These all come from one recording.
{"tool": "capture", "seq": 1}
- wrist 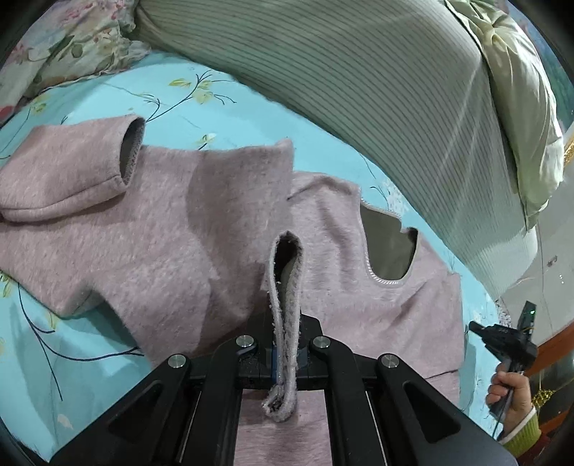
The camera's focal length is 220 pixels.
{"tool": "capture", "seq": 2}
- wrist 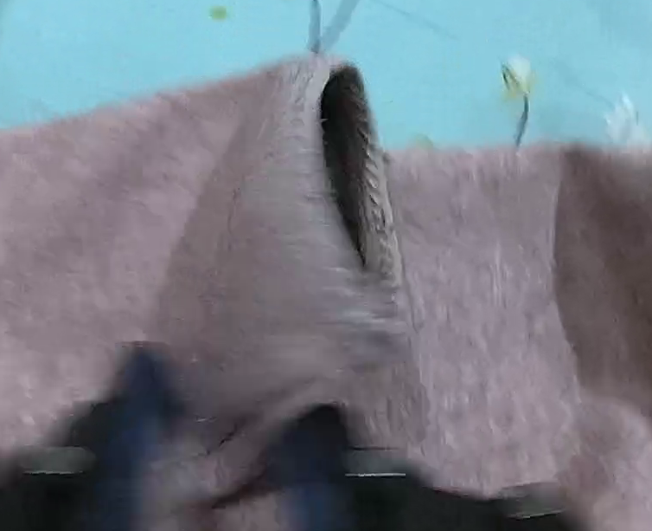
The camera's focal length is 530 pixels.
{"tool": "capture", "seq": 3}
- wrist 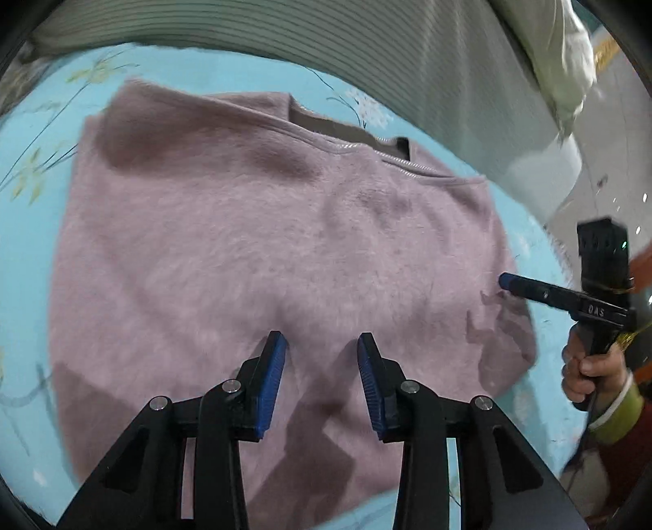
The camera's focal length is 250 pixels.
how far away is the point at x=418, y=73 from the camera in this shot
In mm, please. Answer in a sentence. The camera is separated from the point at x=418, y=73 by 269 millimeters.
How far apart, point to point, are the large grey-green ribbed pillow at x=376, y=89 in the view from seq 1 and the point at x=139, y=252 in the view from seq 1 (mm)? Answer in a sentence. distance from the large grey-green ribbed pillow at x=376, y=89 in the view from seq 1 to the point at x=139, y=252 in the view from seq 1 is roughly 395 millimeters
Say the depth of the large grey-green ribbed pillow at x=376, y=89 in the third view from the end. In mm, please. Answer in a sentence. Seen from the camera, the large grey-green ribbed pillow at x=376, y=89 in the third view from the end lies at a depth of 281 millimeters.
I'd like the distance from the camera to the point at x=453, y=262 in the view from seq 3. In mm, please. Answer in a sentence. The point at x=453, y=262 in the view from seq 3 appears at a camera distance of 230 millimeters.
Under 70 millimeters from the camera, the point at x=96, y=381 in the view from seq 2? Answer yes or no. no
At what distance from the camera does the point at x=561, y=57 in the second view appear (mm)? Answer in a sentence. The z-distance from the camera to the point at x=561, y=57 in the second view is 211 millimeters.
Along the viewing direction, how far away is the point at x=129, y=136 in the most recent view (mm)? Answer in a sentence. The photo places the point at x=129, y=136 in the most recent view at a depth of 110 millimeters.
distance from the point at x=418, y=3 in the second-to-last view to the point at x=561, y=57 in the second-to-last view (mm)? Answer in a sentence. Between the point at x=418, y=3 in the second-to-last view and the point at x=561, y=57 in the second-to-last view, the distance is 69 millimeters.
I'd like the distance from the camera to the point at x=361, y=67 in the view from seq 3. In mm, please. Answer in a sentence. The distance from the camera to the point at x=361, y=67 in the view from seq 3 comes out to 269 millimeters.
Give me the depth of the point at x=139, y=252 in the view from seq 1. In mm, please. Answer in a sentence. The point at x=139, y=252 in the view from seq 1 has a depth from the camera of 139 millimeters.
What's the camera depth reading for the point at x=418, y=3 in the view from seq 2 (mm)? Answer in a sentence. The point at x=418, y=3 in the view from seq 2 lies at roughly 204 millimeters from the camera.
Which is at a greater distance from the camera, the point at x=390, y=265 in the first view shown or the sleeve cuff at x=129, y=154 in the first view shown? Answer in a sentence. Comparing the sleeve cuff at x=129, y=154 in the first view shown and the point at x=390, y=265 in the first view shown, the more distant object is the point at x=390, y=265 in the first view shown.
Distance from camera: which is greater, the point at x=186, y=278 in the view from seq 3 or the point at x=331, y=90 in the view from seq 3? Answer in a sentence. Looking at the point at x=186, y=278 in the view from seq 3 and the point at x=331, y=90 in the view from seq 3, the one further back is the point at x=331, y=90 in the view from seq 3.
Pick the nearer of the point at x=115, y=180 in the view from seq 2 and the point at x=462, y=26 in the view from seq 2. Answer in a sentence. Of the point at x=115, y=180 in the view from seq 2 and the point at x=462, y=26 in the view from seq 2, the one in front from the camera's view is the point at x=115, y=180 in the view from seq 2.
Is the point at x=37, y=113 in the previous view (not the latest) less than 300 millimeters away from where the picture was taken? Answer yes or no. yes
